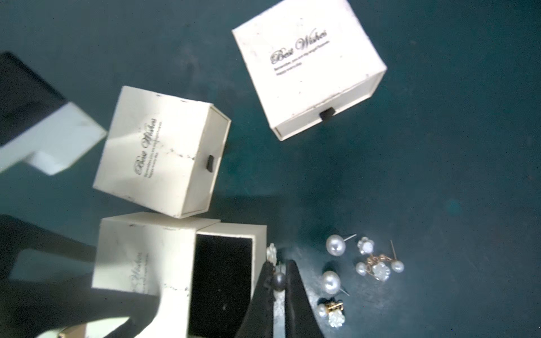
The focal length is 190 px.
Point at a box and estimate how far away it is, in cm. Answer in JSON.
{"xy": [316, 66], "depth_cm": 12.7}
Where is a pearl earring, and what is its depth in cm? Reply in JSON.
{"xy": [335, 244], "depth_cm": 13.9}
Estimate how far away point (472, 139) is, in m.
0.139
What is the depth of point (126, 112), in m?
0.149
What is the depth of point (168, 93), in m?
0.189
